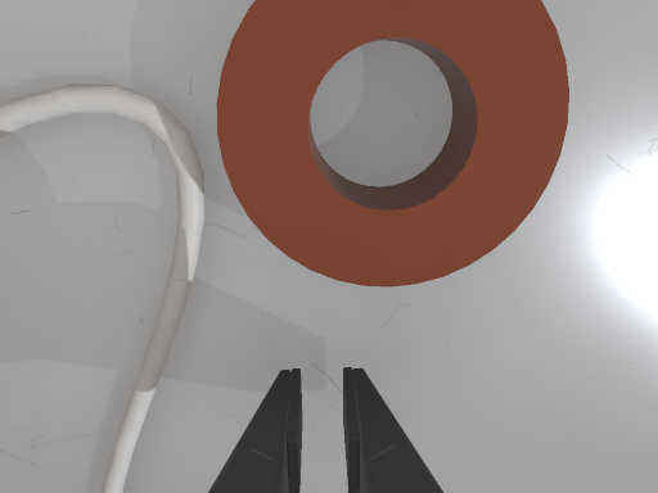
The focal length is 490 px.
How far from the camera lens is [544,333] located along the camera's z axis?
13.1 centimetres

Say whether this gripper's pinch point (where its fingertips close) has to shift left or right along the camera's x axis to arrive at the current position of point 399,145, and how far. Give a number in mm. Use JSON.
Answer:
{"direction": "right", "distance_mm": 18}

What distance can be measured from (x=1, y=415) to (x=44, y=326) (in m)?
0.034

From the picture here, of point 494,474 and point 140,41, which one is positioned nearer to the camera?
point 140,41

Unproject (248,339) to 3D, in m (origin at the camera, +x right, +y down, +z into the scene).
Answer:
(-0.021, 0.025, 0.131)

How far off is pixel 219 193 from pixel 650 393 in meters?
0.131

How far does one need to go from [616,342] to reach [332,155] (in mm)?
92

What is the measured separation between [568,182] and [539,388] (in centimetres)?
5.9

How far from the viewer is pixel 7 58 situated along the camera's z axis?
105mm

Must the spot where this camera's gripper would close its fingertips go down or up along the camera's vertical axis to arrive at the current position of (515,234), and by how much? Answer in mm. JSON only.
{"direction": "up", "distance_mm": 41}

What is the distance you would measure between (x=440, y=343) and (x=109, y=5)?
111 millimetres

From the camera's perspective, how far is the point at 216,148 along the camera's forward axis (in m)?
0.112

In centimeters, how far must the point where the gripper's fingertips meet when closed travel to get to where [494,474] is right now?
6.4

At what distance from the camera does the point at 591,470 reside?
5.88 inches

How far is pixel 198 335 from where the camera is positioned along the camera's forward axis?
0.427ft

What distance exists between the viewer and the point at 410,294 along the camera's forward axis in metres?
0.127

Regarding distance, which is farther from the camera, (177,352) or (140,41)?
(177,352)

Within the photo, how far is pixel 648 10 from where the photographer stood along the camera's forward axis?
0.103 metres

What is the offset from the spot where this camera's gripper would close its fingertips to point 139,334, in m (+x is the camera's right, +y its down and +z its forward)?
(-0.048, -0.015, 0.002)

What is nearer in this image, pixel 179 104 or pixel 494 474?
pixel 179 104

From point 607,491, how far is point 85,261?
0.167 meters

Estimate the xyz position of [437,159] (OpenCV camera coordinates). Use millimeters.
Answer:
(25, -20, 112)

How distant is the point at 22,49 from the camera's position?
10.4cm

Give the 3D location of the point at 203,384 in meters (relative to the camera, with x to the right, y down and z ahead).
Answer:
(-0.035, 0.038, 0.136)

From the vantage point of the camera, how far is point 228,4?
0.333 ft
